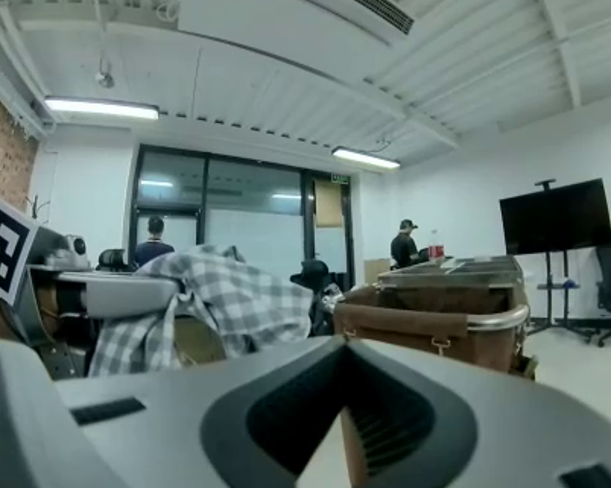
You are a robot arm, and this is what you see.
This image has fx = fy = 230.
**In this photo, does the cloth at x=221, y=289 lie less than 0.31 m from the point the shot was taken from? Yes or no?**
yes

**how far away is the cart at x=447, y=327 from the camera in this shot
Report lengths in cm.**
About 30.8 cm from the camera.

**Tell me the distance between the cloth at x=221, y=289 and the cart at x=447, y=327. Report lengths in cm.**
Approximately 32.4 cm.

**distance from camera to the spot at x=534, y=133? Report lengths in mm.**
Approximately 1850 mm.

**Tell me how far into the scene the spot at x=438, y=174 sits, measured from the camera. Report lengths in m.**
Estimated at 3.202 m.

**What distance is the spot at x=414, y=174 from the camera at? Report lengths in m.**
I'd say 3.622 m.

